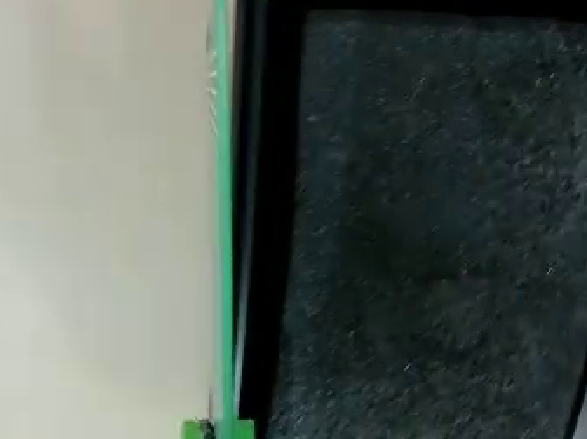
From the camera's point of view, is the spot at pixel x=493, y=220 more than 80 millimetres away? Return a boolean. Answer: true
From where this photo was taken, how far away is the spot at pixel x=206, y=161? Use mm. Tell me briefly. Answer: 231 millimetres or so.
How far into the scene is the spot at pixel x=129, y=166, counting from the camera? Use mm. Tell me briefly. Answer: It's 248 millimetres away.
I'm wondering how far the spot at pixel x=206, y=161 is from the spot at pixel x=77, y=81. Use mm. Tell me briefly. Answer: About 77 millimetres.
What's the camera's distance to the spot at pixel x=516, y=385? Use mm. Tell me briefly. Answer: Maybe 175 millimetres.
